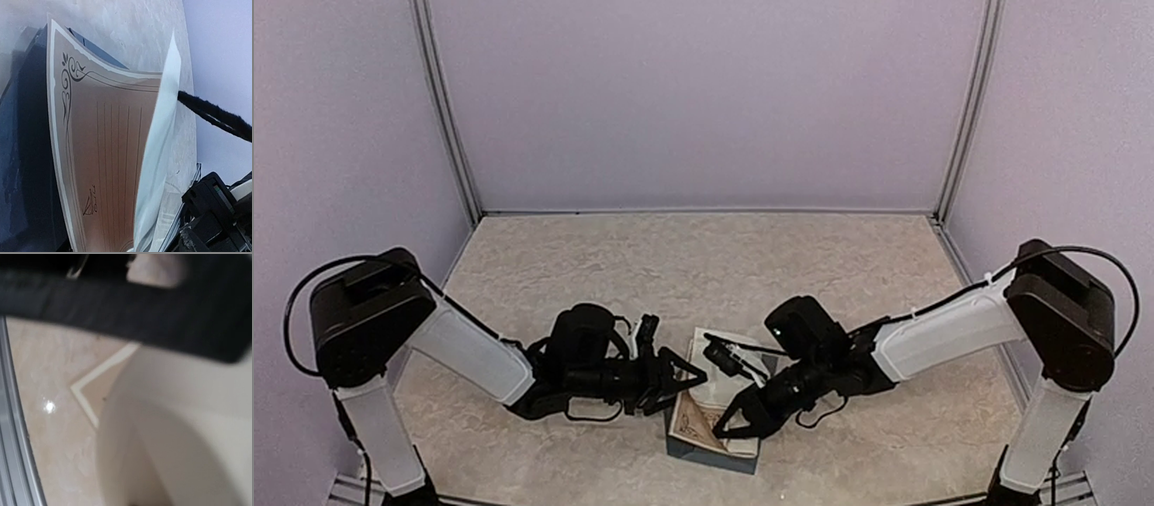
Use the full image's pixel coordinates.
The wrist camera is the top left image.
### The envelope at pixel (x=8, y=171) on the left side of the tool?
Yep

